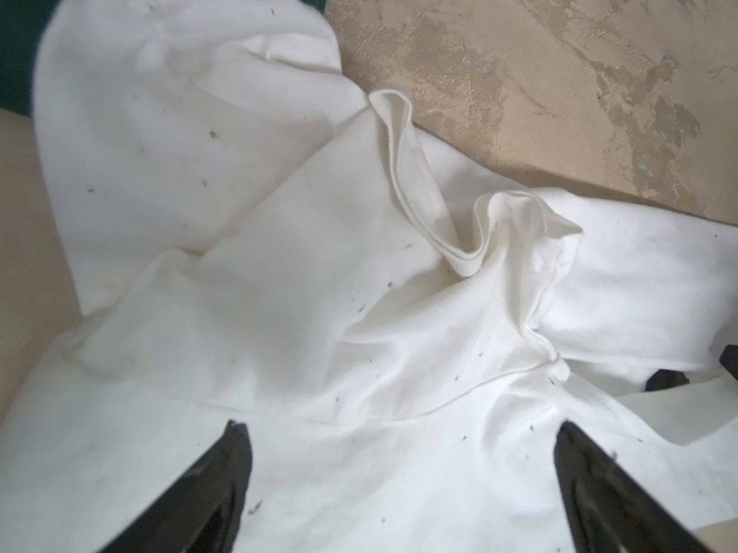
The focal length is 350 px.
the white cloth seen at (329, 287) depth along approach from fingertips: 62 mm
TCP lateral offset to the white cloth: 29 mm to the left
